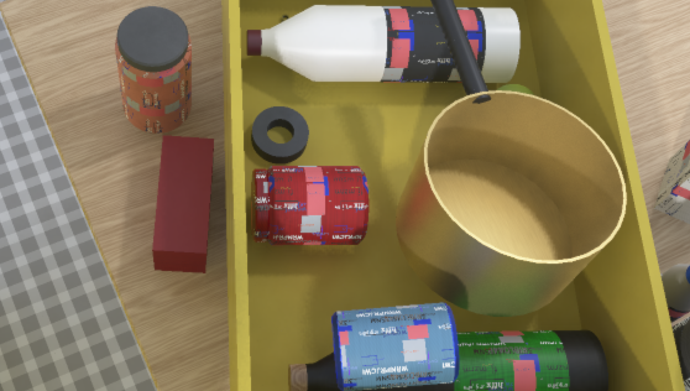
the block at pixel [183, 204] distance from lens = 38.1 inches
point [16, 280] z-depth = 75.2 inches
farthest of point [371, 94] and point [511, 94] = Point [371, 94]
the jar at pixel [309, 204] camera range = 38.0 inches
